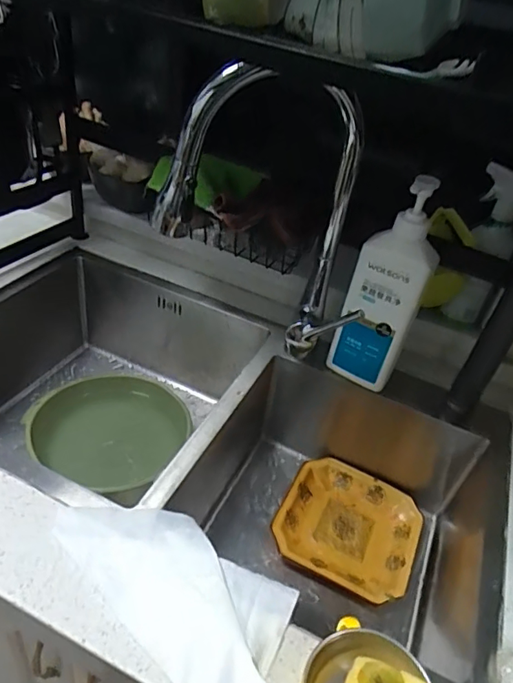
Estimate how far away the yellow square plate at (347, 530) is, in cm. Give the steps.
Endpoints: (285, 496), (413, 563)
True size ≈ 21.0 cm
Apparent size = sqrt((413 - 285)^2 + (563 - 496)^2) = 144 px
Focal length ≈ 510 px
Depth = focal length * true size / apparent size = 510 * 21.0 / 144 = 74.4 cm
